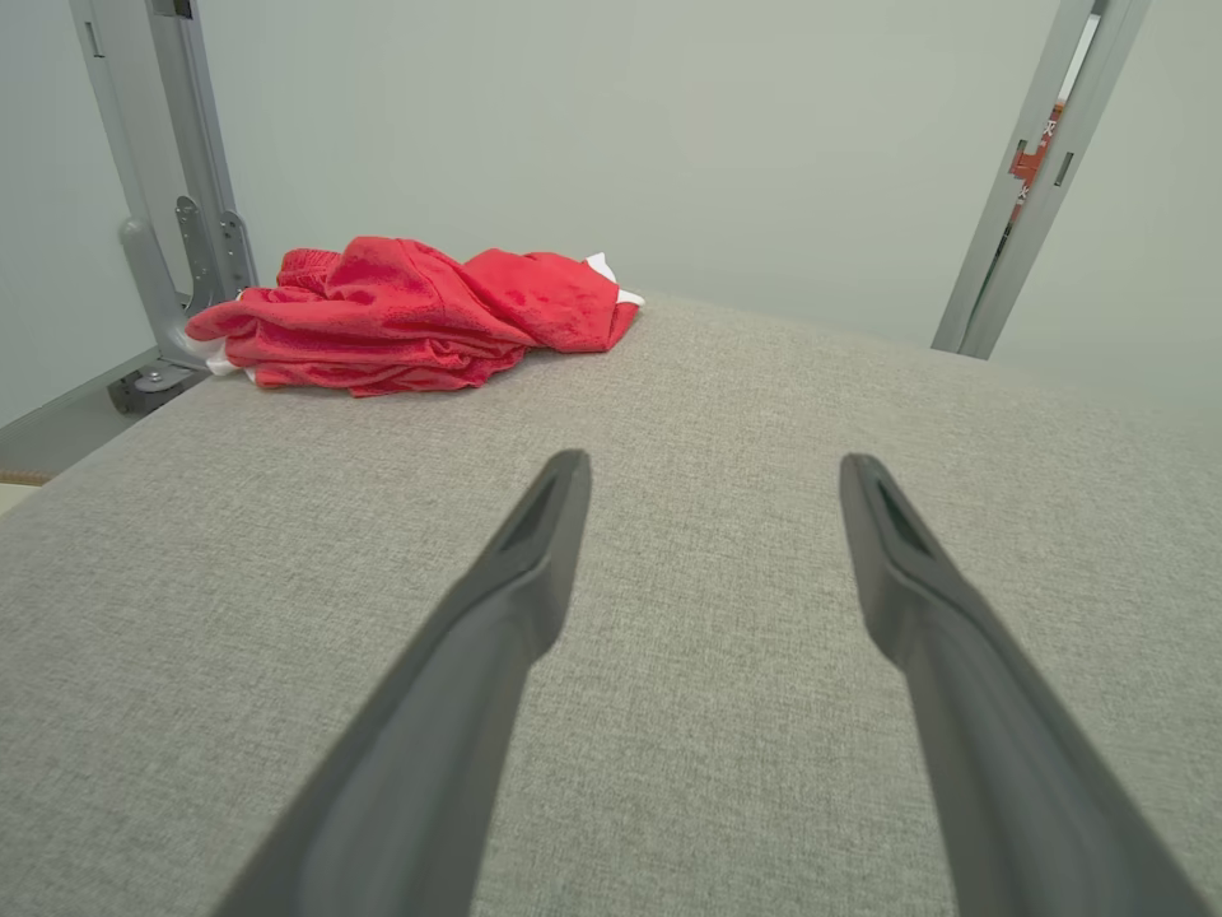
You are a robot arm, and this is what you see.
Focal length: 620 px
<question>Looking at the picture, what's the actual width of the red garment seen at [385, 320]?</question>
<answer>approximately 76 mm</answer>
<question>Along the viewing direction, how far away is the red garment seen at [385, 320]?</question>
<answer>approximately 292 mm</answer>
